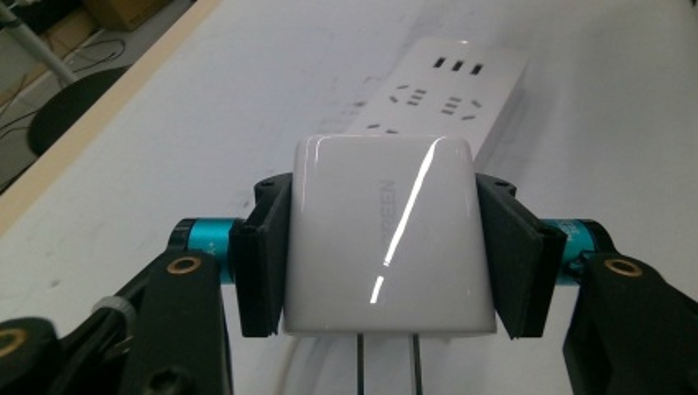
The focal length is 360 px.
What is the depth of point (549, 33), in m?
0.307
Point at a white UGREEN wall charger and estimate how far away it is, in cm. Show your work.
Location: (386, 275)
Edges: (389, 332), (391, 136)
Apparent size = √((391 − 389)² + (332 − 136)²) = 196 px
Actual size ≈ 5.2 cm
Distance = focal length × actual size / apparent size = 360 × 5.2 / 196 = 9.6 cm
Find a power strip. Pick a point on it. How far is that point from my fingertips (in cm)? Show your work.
Where the fingertips would meet: at (379, 221), depth ≈ 11.4 cm
Power strip: at (450, 92), depth ≈ 24.3 cm
Forward = object depth − fingertip depth = 24.3 − 11.4 = 12.9 cm
Right of the fingertips ≈ 5.9 cm
Down from the fingertips ≈ -7.9 cm
Total distance = √(forward² + right² + down²) = √(12.9² + 5.9² + (-7.9)²) = 16.2 cm
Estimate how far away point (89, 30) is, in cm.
244.1
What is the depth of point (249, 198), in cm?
26.6
